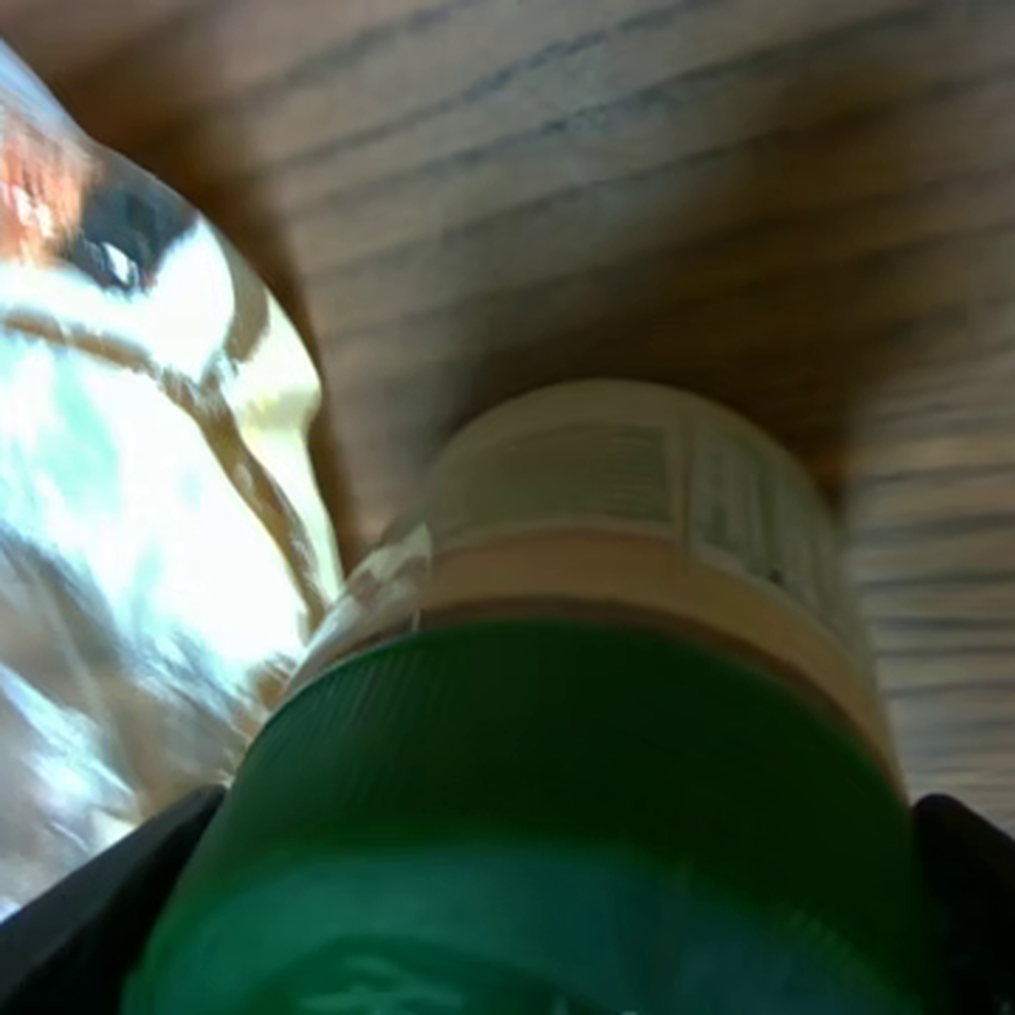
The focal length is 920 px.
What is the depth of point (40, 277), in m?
0.126
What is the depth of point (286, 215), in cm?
12.8
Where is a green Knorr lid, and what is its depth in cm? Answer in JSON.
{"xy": [554, 821], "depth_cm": 6.0}
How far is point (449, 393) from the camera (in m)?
0.137
